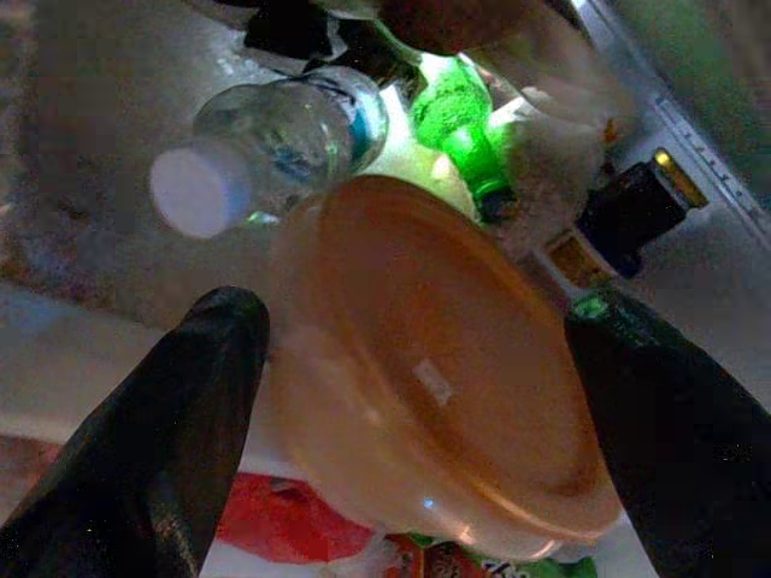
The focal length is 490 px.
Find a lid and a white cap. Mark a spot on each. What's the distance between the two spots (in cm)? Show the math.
Lid: pixel (442, 273), depth ~ 18.9 cm
White cap: pixel (199, 180), depth ~ 15.8 cm
Gap in the image plane ~ 8.7 cm
Depth gap = 18.9 - 15.8 = 3.1 cm
Total distance = sqrt(gap in the image plane**2 + depth gap**2) = sqrt(8.7**2 + 3.1**2) = 9.2 cm
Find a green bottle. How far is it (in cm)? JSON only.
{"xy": [451, 113], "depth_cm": 35.3}
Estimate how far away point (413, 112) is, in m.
0.361
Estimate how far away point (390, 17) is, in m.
0.277
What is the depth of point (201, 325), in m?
0.081
